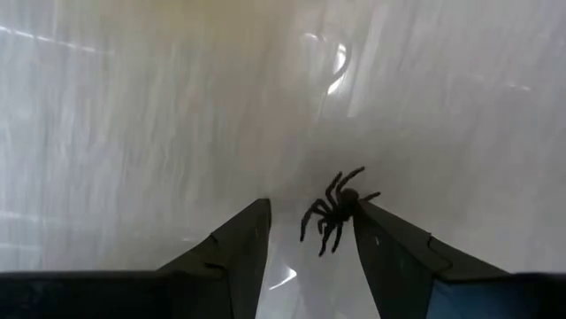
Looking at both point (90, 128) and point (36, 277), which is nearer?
point (36, 277)

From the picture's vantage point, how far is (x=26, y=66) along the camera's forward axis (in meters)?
0.084

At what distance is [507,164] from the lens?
0.352ft

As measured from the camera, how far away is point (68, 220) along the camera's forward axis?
0.325 ft

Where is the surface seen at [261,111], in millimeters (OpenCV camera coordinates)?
(-8, -17, 94)

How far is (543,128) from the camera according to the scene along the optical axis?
104mm

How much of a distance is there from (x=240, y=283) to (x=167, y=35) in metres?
0.073

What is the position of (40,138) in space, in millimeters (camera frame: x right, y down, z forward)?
(-78, -7, 90)

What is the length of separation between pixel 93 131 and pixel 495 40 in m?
0.135

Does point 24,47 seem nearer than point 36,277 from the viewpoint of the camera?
No

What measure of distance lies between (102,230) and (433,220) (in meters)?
0.124

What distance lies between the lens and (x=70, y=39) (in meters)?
0.083

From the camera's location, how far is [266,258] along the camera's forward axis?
102 mm

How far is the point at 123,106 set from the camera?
9.0 centimetres

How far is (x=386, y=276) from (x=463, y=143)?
0.059 meters

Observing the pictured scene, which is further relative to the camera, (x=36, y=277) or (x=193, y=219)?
(x=193, y=219)

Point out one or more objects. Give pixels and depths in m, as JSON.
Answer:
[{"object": "black spider", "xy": [336, 213], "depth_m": 0.107}]

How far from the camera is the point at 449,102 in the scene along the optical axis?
9.8 centimetres
